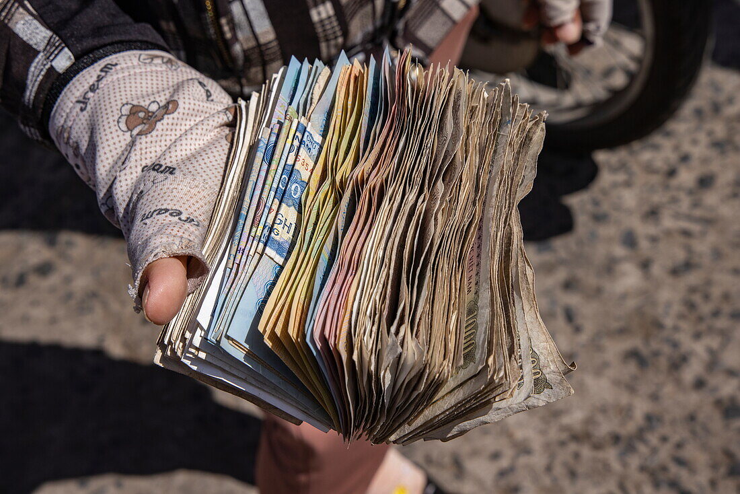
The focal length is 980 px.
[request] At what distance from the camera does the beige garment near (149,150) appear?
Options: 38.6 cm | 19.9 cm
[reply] 38.6 cm
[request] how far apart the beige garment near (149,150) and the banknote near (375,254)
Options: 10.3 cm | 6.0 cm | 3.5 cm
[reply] 10.3 cm
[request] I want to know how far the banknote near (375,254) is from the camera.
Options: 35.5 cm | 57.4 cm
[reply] 35.5 cm
